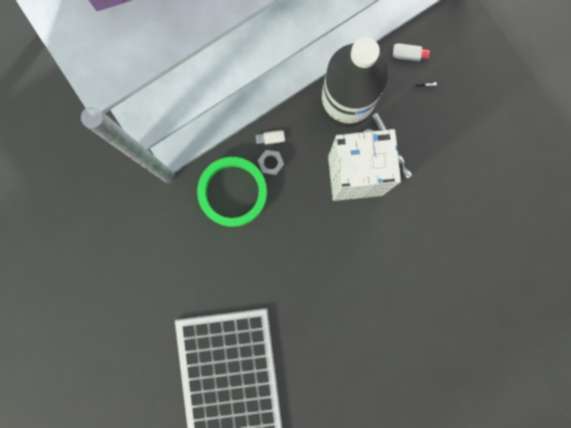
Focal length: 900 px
[request] Distance of the bottle seen at [353, 83] from the lens?
[reply] ~3.5 feet
[request] Please report the distance between the lens and the box seen at [364, 164].
[reply] ~3.5 feet
[request] Find the distance between the plug seen at [409, 53] and the camera.
[reply] ~4.2 feet
[request] In terms of depth, which comes first from the camera: the surface at [338, 59] or the surface at [244, 110]?
[reply] the surface at [338, 59]
[request] Estimate depth: the surface at [224, 423].
[reply] ~4.1 feet
[request] The surface at [250, 113] — depth?
[reply] ~4.2 feet
[request] Can you tell me whether the surface at [211, 209] or the surface at [118, 112] is closer to the camera?
[reply] the surface at [118, 112]
